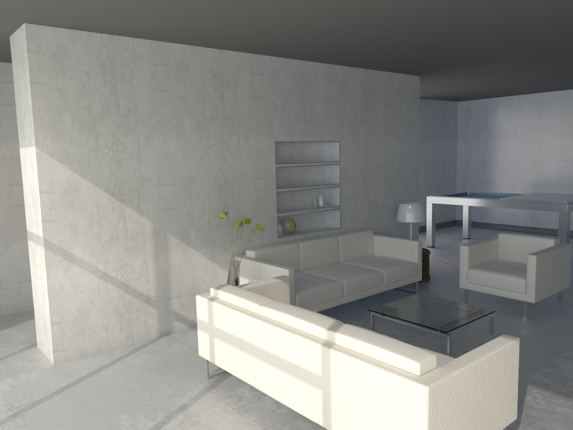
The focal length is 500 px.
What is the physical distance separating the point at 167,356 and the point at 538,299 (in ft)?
10.8

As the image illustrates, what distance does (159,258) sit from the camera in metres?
4.27

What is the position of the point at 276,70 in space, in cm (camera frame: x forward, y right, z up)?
(492, -10, 144)

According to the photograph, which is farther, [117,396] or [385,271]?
[385,271]

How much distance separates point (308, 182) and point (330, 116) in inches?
30.3

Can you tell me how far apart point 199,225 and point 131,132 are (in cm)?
102

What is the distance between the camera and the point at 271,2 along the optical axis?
10.3 feet

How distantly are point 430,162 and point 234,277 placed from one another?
251 inches

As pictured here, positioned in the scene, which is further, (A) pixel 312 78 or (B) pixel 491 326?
(A) pixel 312 78

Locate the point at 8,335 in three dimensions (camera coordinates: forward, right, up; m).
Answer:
(4.43, -2.48, -1.08)

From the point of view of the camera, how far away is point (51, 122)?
3637mm

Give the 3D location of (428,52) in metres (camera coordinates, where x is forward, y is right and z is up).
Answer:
(4.90, 1.41, 1.60)

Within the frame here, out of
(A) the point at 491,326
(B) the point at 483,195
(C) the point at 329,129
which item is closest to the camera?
(A) the point at 491,326

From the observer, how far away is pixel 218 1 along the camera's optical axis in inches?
122

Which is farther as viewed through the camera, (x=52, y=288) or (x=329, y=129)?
(x=329, y=129)

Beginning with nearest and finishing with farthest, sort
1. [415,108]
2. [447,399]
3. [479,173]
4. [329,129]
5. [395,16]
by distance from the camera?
[447,399], [395,16], [329,129], [415,108], [479,173]

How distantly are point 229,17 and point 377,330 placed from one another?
2805 millimetres

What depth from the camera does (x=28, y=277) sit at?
5.13m

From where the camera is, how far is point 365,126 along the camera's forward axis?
5.82 m

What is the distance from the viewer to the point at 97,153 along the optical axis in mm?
3865

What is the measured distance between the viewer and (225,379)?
3451mm

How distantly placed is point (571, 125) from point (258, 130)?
623 centimetres

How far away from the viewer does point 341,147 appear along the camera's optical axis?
5587 mm
